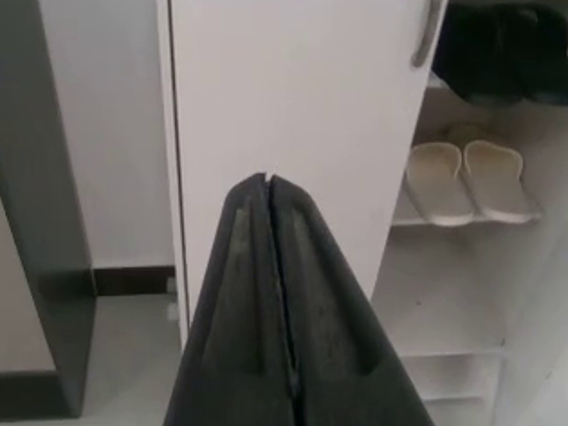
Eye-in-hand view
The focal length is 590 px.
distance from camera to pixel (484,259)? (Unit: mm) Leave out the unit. 1079
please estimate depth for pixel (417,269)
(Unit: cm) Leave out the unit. 110.2
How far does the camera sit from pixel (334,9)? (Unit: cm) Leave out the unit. 56.0
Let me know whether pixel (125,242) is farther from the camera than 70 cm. yep
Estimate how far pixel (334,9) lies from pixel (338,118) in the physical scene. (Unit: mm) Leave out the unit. 121
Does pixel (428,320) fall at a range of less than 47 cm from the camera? nope
